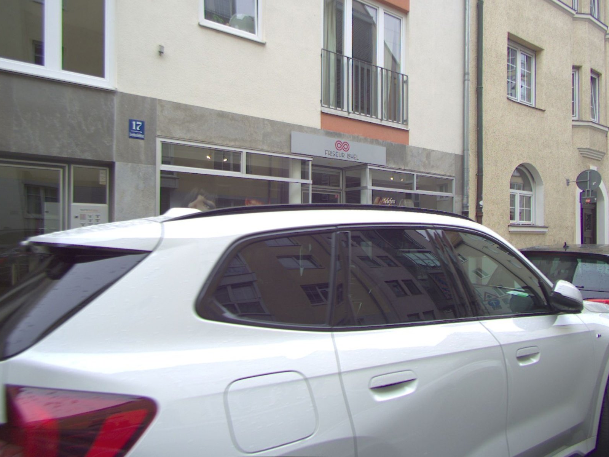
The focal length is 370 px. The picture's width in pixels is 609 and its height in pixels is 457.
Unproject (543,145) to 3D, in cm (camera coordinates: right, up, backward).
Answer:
(692, 227, -1108)

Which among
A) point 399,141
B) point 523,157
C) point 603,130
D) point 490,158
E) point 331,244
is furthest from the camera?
point 603,130

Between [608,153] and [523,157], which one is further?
[608,153]

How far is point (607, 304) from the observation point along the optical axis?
10.3ft

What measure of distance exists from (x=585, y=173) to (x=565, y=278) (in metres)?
11.5

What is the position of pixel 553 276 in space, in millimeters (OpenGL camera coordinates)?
(1400, -258, -2148)

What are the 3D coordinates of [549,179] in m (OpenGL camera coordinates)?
(7.16, 1.37, -11.21)

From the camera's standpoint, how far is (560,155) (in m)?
11.6

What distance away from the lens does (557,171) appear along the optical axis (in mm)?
11448

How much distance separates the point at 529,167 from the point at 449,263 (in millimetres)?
10808

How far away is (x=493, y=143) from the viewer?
31.6 feet

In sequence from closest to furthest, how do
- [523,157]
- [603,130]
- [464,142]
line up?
[464,142], [523,157], [603,130]

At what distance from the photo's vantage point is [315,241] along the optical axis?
4.87 ft

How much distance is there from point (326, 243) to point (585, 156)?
1451 centimetres

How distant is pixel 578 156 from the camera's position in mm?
12248

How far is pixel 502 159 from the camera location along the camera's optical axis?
9.85 m

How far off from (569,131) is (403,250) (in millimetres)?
13085

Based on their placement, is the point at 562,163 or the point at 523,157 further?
the point at 562,163

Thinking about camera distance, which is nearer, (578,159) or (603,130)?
(578,159)

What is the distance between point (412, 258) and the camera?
1.75 meters

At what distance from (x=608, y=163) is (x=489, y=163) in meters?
7.10

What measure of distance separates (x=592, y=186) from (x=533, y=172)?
3.80 metres

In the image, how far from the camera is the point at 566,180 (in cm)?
1184
